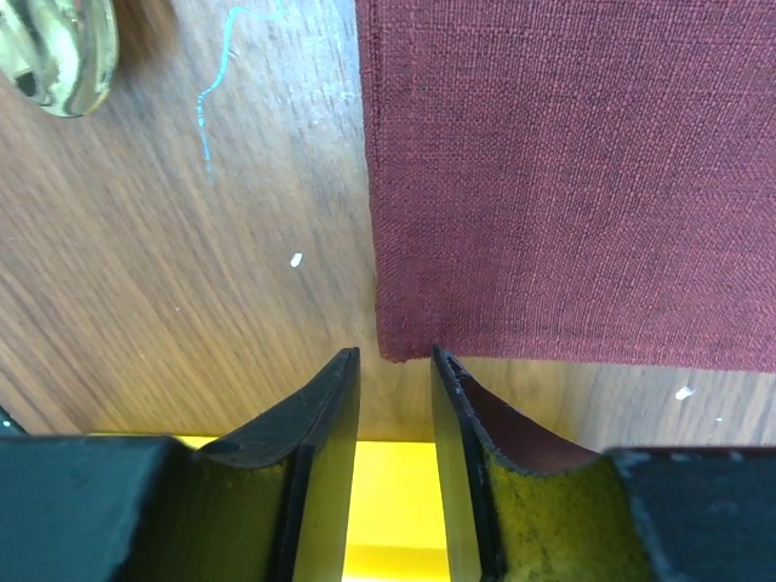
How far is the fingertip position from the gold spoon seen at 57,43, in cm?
11.2 cm

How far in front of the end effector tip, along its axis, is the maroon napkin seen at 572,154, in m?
0.022 m

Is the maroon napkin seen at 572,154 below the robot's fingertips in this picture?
No

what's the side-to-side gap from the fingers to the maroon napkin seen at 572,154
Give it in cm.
Right by 4.5 cm

